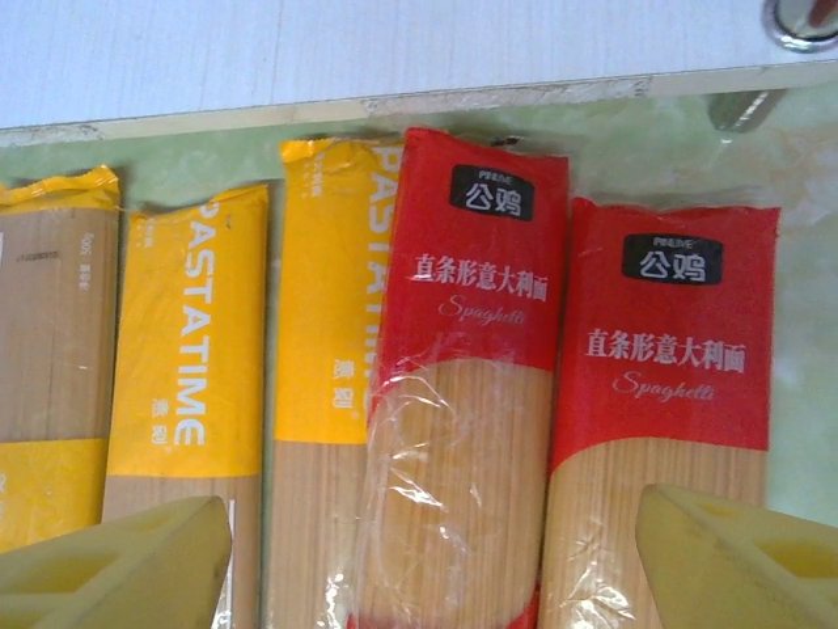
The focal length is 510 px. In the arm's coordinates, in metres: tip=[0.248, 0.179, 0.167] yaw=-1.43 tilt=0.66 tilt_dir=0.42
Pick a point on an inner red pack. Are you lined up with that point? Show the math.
Inner red pack: at (452, 520)
Spot straight below the gripper: (493, 461)
Gap right in the image ≈ -0.016 m
Gap up in the image ≈ -0.022 m
Image right, in the arm's axes = (cos(yaw), sin(yaw)) = (cos(-1.43), sin(-1.43)) = (0.140, -0.990)
Image up, in the arm's axes = (-sin(yaw), cos(yaw)) = (0.990, 0.140)
Move = gap right × image right + gap up × image up = -0.016 × (0.140, -0.990) + (-0.022) × (0.990, 0.140) = (-0.024, 0.013) m
New position = tip + move = (0.248, 0.179) + (-0.024, 0.013) = (0.224, 0.192) m
Distance to move = √((-0.024)² + 0.013²) = 0.027 m
Lined up (within 0.02 m)? 0.027 ≥ 0.02, so no
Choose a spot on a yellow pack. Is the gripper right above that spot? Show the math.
Yellow pack: at (342, 182)
Spot straight below the gripper: (493, 461)
Gap right in the image ≈ -0.068 m
Gap up in the image ≈ 0.133 m
Image right, in the arm's axes = (cos(yaw), sin(yaw)) = (cos(-1.43), sin(-1.43)) = (0.140, -0.990)
Image up, in the arm's axes = (-sin(yaw), cos(yaw)) = (0.990, 0.140)
Move = gap right × image right + gap up × image up = -0.068 × (0.140, -0.990) + 0.133 × (0.990, 0.140) = (0.122, 0.086) m
New position = tip + move = (0.248, 0.179) + (0.122, 0.086) = (0.370, 0.265) m
Distance to move = √(0.122² + 0.086²) = 0.149 m
Lined up (within 0.02 m)? 0.149 ≥ 0.02, so no
